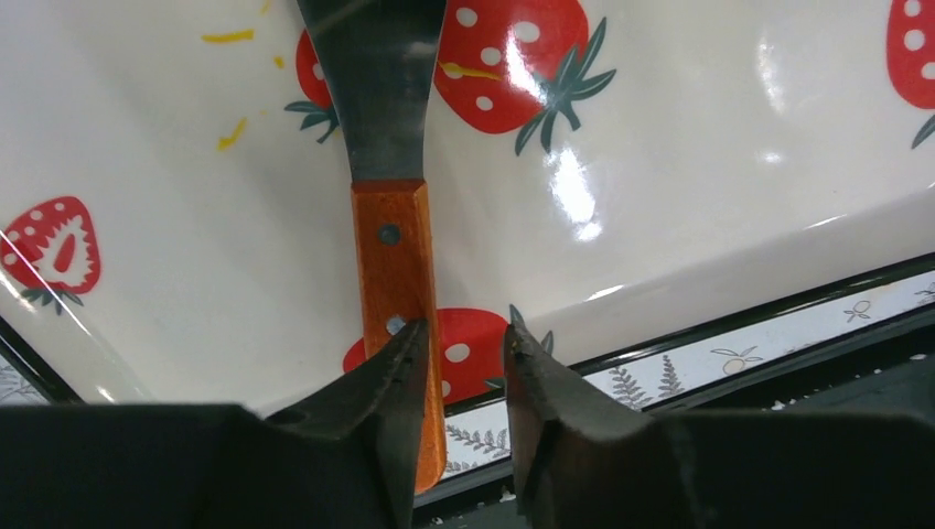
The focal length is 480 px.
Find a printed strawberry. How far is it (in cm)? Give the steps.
Position in the image: (50, 254)
Endpoints: (32, 208), (73, 301)
Apparent span = √((73 − 32)² + (301 − 208)²) = 102 px
Real span ≈ 3.4 cm
Depth = focal length × real span ÷ apparent span = 480 × 3.4 ÷ 102 = 16.0 cm
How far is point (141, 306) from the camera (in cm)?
17.2
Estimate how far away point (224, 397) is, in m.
0.191
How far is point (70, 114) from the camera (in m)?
0.143
